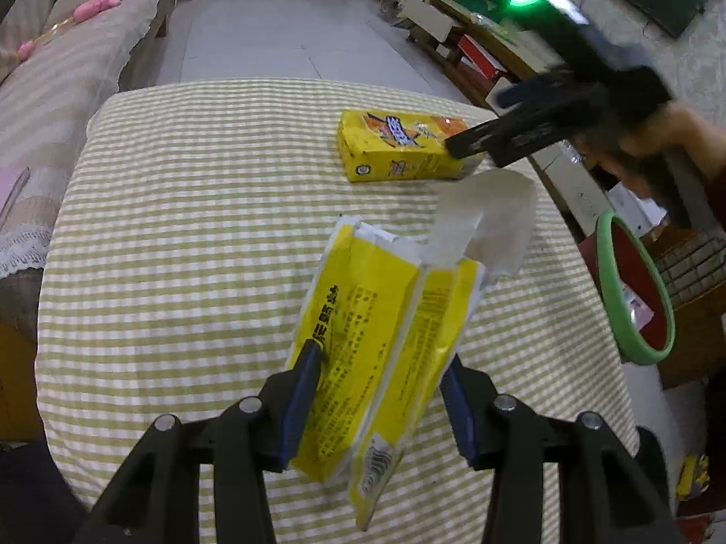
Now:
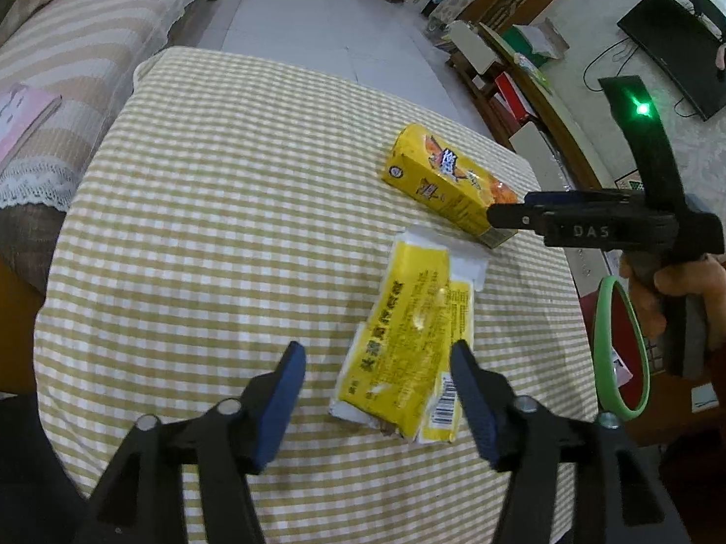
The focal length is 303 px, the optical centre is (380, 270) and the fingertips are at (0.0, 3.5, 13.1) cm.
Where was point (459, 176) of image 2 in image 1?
[413, 136]
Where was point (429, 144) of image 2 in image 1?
[371, 122]
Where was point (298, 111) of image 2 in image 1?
[232, 121]
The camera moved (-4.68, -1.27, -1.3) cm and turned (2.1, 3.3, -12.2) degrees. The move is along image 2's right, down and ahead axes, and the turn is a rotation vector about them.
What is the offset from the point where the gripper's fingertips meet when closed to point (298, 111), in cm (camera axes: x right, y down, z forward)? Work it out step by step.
Same point in image 1: (232, 121)
Lens distortion: too large to triangulate
Depth by eye ~ 24.9 cm
Right of the camera ~ -7.7 cm
Down from the camera ~ -15.0 cm
From the fingertips = (right, down, depth) - fingertips = (-7.7, -15.0, 24.9) - (0.0, 3.5, 13.1) = (-7.7, -18.5, 11.8) cm
Between the fingers? no
